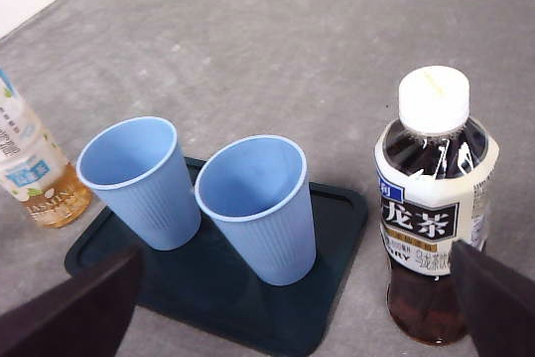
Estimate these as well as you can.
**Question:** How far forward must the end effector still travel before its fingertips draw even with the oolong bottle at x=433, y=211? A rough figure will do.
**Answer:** About 9cm

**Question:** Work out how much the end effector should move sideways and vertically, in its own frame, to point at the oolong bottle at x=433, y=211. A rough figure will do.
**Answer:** Right: 7cm; down: 4cm

